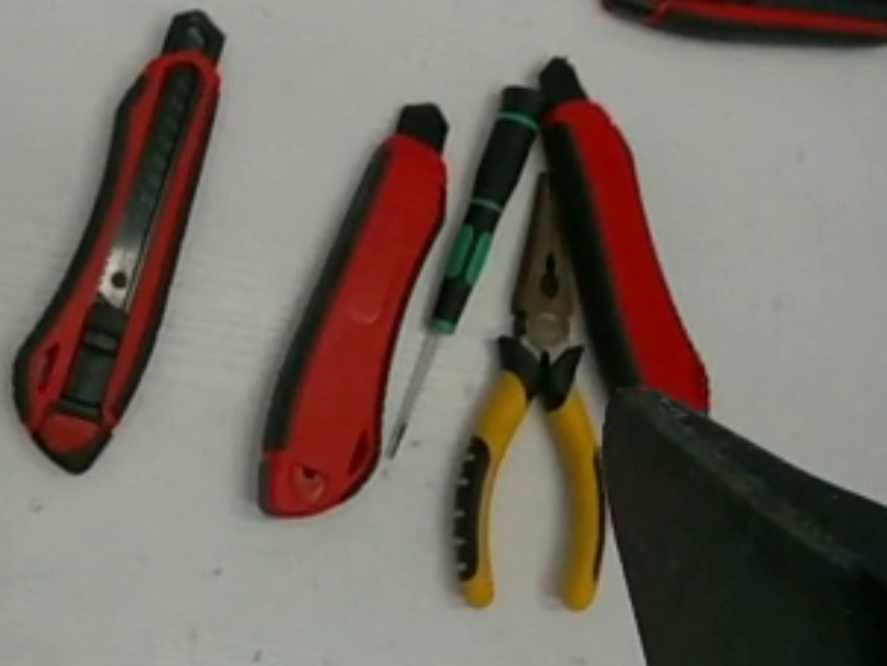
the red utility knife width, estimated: 3.2 centimeters
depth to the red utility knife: 38.8 centimeters
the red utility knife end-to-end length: 15.2 centimeters
